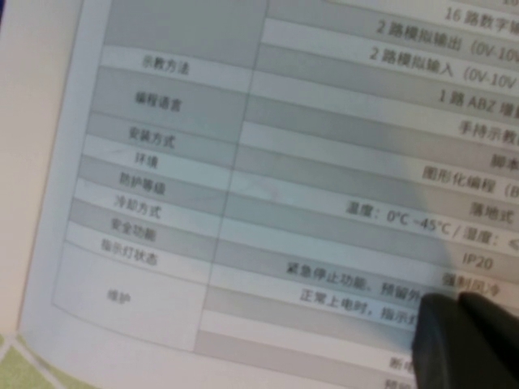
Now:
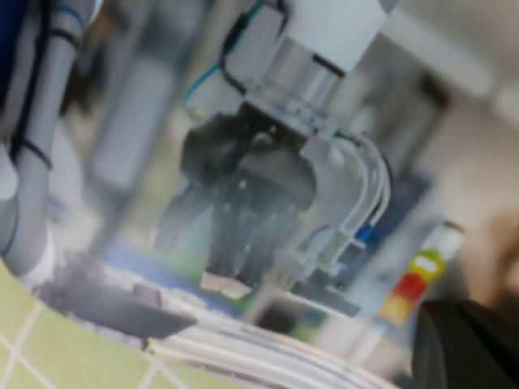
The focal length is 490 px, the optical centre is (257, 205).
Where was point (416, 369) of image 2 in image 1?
on the gripper
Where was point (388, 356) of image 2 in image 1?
out of view
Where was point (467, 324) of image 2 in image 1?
on the gripper
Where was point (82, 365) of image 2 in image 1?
out of view
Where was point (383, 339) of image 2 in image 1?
out of view
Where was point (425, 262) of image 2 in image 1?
out of view
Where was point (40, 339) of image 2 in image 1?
out of view
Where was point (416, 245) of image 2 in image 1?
out of view
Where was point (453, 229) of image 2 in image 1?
out of view
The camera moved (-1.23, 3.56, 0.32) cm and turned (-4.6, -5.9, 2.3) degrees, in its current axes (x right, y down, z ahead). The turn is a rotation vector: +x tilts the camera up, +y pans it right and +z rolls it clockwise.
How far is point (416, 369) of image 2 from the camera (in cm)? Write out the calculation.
In image 1: it moves with the camera, so can't triangulate
Estimated depth ≈ 11.8 cm
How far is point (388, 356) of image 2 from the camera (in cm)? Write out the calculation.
In image 1: out of view, so can't triangulate
Estimated depth ≈ 12.3 cm
